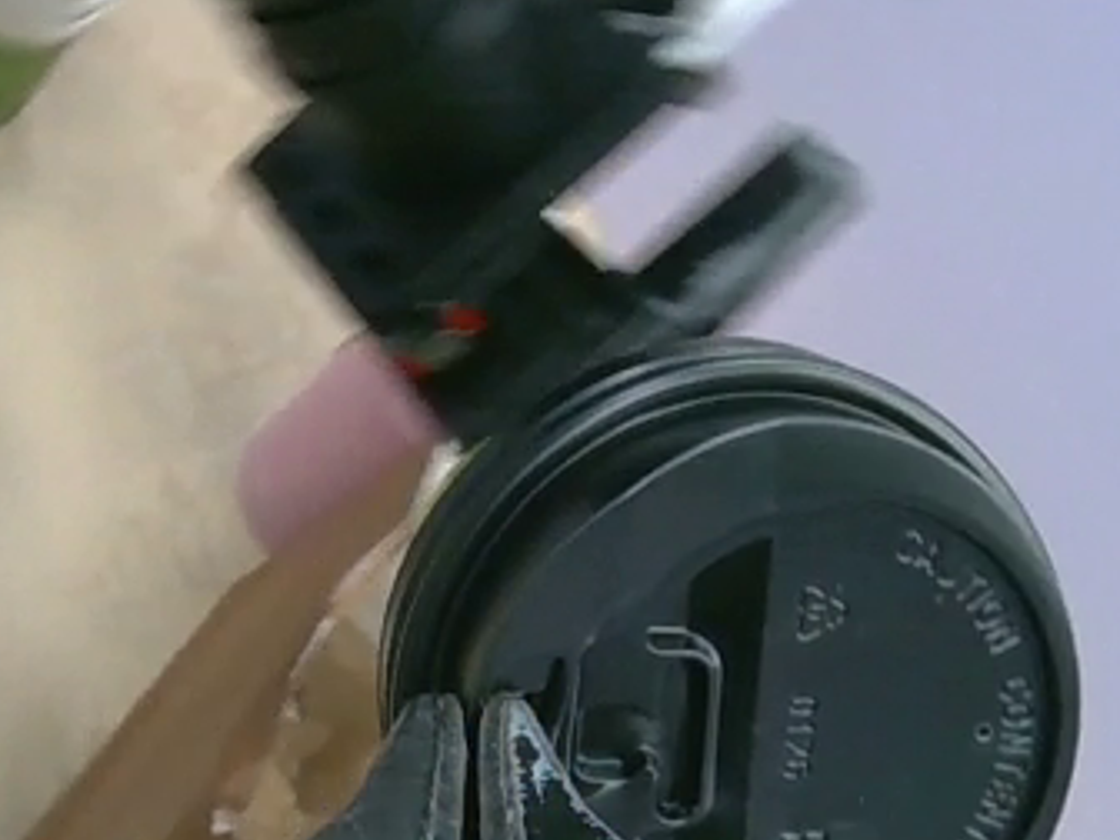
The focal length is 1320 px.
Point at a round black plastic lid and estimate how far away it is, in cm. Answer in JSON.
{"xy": [775, 611], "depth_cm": 14.0}
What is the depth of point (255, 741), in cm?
35.3
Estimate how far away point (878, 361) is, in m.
0.757
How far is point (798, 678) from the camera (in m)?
0.143
